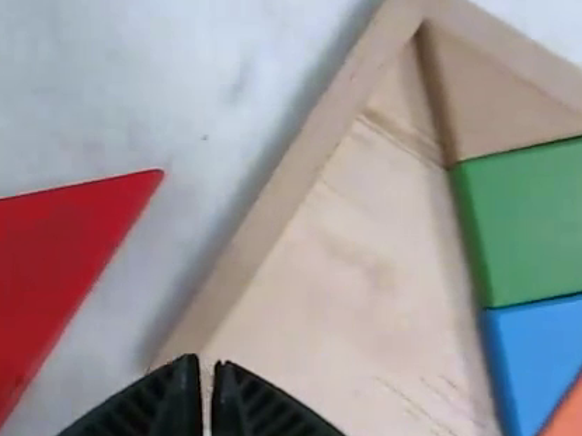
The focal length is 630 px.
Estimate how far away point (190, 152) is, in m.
0.154
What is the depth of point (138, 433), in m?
0.105
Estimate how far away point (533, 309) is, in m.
0.142
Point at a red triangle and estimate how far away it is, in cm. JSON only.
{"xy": [0, 272], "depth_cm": 14.9}
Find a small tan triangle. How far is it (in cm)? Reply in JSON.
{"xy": [490, 111], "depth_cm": 14.6}
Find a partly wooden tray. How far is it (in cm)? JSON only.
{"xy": [337, 293], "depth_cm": 15.1}
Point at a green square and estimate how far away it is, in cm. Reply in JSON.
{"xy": [543, 208], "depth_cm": 14.3}
